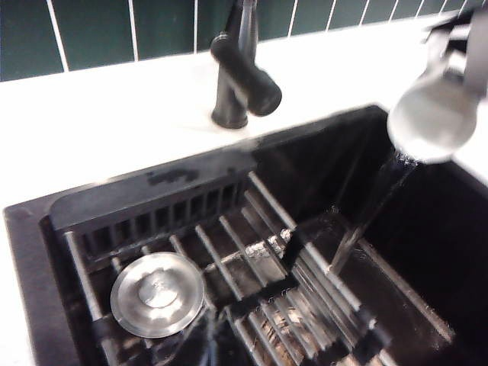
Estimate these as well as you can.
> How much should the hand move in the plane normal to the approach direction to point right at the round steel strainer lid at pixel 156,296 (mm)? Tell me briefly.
Move the gripper 80 mm left and 171 mm down.
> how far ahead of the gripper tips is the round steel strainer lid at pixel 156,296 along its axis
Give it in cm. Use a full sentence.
The forward distance from the fingertips along the tool axis to the round steel strainer lid at pixel 156,296 is 16.8 cm.
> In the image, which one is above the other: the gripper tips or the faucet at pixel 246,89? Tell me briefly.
In the image, the faucet at pixel 246,89 is above the gripper tips.
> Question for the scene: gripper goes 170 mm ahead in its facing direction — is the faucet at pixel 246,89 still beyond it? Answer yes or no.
yes
